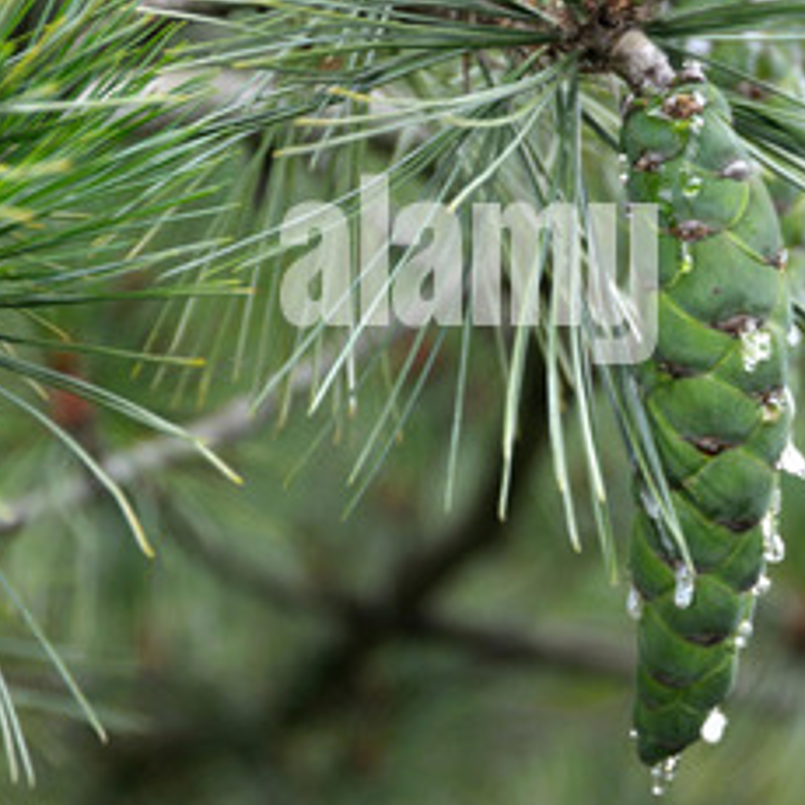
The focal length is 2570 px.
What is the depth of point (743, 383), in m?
0.47
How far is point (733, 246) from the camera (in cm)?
47.5
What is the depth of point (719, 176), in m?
0.48
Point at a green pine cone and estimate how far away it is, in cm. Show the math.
Location: (708, 404)
Edge pixels: (694, 740), (701, 75)
Apparent size = sqrt((701 - 694)^2 + (740 - 75)^2) = 665 px
Actual size ≈ 12.3 cm
Distance from the camera = focal length * actual size / apparent size = 2570 * 12.3 / 665 = 47.5 cm
